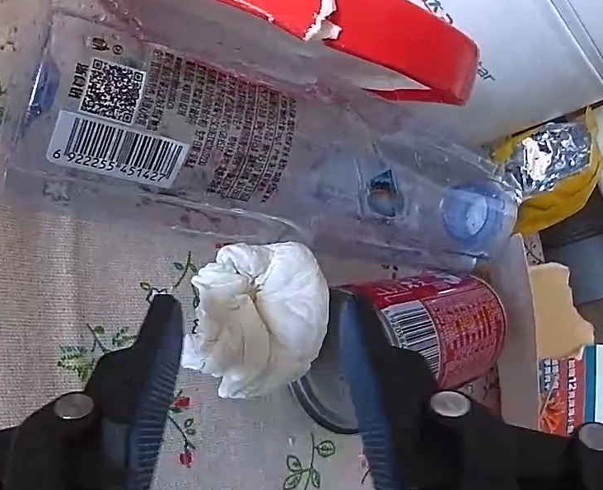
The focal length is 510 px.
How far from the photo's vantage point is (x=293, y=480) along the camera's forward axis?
0.589 ft

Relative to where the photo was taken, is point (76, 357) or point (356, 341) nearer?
point (356, 341)

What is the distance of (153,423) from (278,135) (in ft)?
0.252

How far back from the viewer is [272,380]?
15.4 centimetres

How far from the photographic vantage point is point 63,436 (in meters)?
0.071

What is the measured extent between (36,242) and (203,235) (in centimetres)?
6.0

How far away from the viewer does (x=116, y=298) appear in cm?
15.1

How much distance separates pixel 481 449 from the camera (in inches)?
2.82

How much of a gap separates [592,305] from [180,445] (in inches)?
18.02

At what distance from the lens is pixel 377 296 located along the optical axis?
0.174 meters

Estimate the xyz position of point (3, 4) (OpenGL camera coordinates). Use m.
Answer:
(-0.102, 0.081, -0.138)

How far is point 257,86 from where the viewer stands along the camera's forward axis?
0.397 feet

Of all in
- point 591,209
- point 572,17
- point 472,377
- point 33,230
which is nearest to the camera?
point 33,230

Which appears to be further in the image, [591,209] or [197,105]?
[591,209]

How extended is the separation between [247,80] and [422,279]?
0.381 ft

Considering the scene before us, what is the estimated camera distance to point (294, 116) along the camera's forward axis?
0.130m

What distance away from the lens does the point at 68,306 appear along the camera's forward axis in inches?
5.52

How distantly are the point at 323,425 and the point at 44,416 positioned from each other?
0.137 metres

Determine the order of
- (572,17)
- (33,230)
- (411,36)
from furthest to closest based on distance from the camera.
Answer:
1. (572,17)
2. (33,230)
3. (411,36)

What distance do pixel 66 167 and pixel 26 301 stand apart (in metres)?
0.054

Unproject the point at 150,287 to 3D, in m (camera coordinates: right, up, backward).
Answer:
(-0.049, -0.014, -0.160)

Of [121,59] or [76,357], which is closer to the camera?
[121,59]

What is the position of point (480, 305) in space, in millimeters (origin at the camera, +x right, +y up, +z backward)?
(74, -26, -201)
